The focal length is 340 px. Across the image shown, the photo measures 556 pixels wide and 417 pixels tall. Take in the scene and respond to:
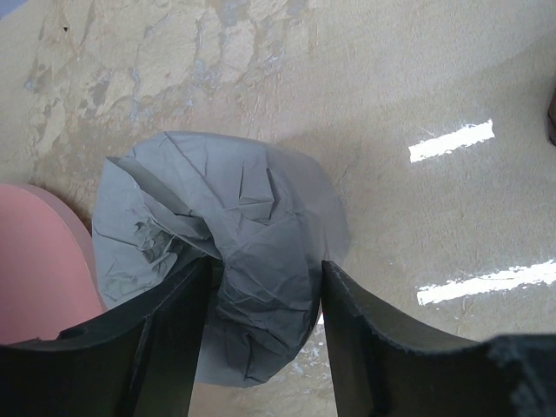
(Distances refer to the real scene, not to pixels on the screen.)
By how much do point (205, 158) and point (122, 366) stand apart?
78 millimetres

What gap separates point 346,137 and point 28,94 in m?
0.278

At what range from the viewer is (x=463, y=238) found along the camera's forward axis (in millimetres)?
207

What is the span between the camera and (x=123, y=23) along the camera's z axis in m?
0.256

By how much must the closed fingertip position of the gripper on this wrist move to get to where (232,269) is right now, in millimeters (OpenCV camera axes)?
(-10, -3, -27)

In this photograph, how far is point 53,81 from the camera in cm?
28.2

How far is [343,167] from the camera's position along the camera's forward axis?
0.730ft

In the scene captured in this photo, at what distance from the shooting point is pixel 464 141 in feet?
0.658

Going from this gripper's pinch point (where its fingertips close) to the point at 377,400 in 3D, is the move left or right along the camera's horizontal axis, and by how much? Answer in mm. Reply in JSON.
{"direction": "right", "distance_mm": 26}

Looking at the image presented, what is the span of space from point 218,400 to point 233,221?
0.216m

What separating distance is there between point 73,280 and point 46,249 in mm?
34

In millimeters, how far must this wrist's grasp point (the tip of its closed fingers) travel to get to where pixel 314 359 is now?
131

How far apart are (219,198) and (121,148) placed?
188mm

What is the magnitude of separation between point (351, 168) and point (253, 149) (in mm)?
113

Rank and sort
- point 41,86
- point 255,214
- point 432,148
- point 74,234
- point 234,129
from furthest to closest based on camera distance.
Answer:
point 41,86 → point 74,234 → point 234,129 → point 432,148 → point 255,214

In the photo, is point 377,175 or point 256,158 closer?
point 256,158

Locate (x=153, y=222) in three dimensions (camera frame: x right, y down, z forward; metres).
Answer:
(-0.050, 0.004, 0.129)

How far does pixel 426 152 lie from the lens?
0.207m

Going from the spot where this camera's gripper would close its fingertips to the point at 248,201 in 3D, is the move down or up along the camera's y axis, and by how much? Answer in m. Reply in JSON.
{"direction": "up", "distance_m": 0.028}

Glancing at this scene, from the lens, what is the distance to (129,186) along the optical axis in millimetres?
130

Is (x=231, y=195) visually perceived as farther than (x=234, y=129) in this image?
No

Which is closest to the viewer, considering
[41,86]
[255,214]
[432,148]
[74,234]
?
[255,214]

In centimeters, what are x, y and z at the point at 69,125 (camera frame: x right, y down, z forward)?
(-18.0, -7.2, 28.2)

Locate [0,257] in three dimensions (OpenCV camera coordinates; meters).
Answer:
(-0.241, 0.039, 0.285)

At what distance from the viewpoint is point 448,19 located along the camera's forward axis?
0.639 feet

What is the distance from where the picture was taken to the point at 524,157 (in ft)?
0.632

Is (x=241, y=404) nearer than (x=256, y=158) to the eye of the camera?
No
